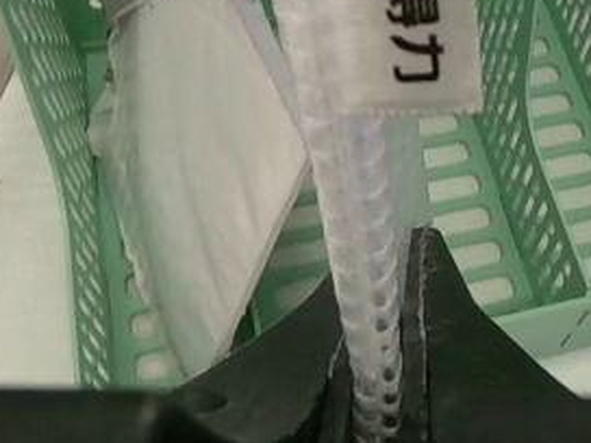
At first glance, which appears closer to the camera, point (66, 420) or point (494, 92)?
point (66, 420)

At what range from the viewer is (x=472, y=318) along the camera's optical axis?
10.0 centimetres

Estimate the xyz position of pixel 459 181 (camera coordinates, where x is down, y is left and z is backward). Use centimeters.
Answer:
(-2.5, -10.4, -52.9)

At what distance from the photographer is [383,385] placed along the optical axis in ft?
0.295

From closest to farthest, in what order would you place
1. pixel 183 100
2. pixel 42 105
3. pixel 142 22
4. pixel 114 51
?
pixel 183 100, pixel 142 22, pixel 42 105, pixel 114 51

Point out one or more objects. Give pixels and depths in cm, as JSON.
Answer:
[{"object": "deli-labelled notebook", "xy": [363, 35], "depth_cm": 7.1}]

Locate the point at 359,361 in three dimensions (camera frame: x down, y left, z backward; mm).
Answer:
(14, -7, -90)

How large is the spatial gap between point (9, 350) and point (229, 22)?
0.917 ft

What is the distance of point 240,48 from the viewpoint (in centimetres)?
28.6

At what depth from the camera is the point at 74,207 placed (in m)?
0.456

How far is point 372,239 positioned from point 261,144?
20.8 centimetres

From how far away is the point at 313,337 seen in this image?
0.097 meters

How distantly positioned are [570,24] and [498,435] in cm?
56.3

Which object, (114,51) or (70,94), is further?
(70,94)

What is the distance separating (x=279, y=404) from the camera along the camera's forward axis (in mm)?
78

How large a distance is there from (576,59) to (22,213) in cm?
36.2

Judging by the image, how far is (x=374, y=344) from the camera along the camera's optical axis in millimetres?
89

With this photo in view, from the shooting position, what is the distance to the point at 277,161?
280mm
